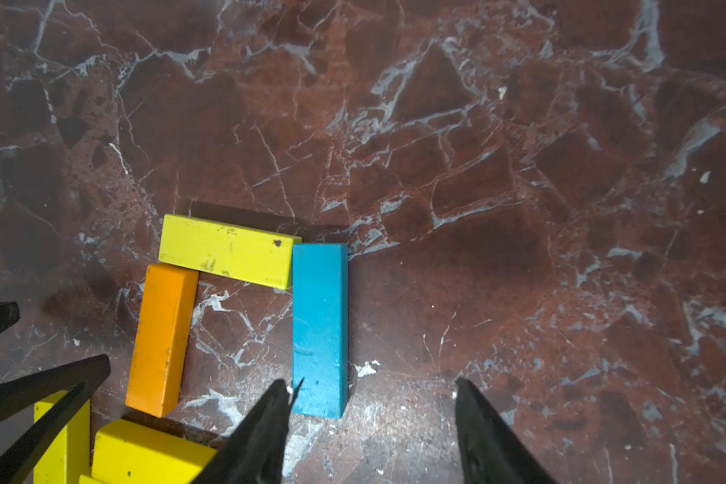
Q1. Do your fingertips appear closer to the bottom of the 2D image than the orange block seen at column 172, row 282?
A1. Yep.

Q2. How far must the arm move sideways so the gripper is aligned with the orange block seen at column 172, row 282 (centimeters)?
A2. That's 13 cm left.

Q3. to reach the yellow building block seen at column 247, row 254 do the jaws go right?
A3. nope

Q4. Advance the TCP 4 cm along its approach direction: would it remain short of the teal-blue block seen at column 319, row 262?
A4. yep

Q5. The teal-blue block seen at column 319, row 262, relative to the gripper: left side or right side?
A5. Going by the photo, left.

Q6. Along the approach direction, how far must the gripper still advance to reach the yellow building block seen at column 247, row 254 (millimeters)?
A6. 86 mm in the pointing direction.

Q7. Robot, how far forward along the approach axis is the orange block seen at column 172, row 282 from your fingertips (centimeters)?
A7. About 9 cm along the axis.

